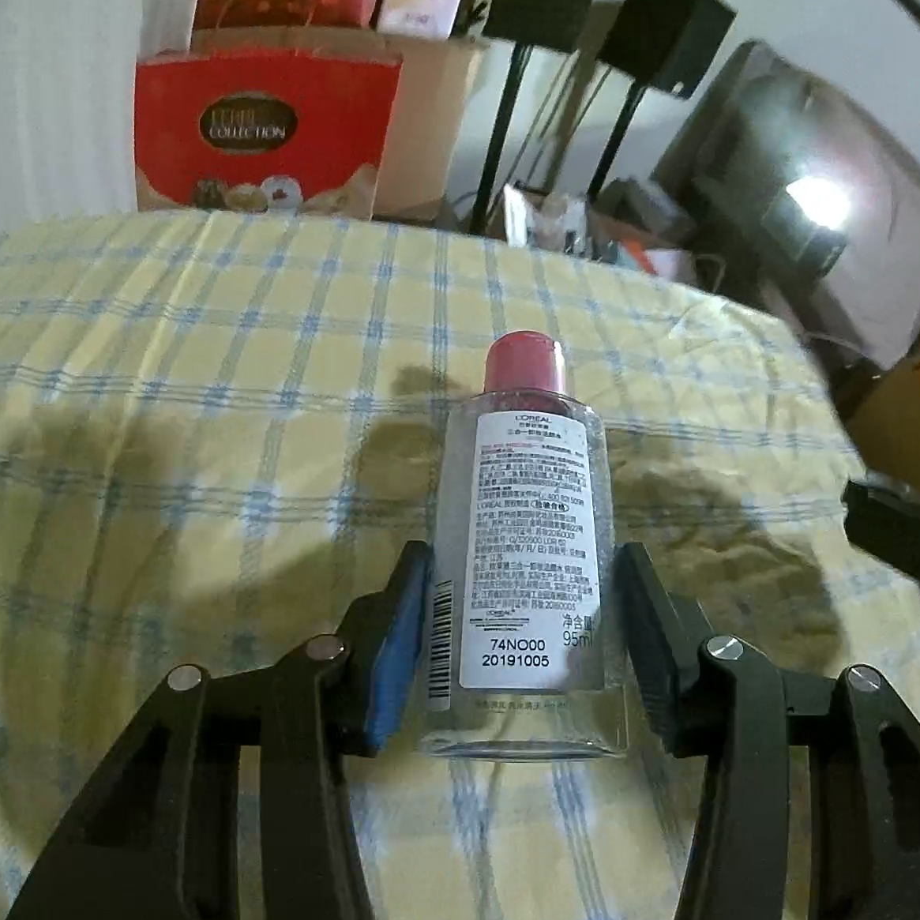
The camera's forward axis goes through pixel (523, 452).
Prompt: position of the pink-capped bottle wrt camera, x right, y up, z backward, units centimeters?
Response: (0.0, -4.8, -8.6)

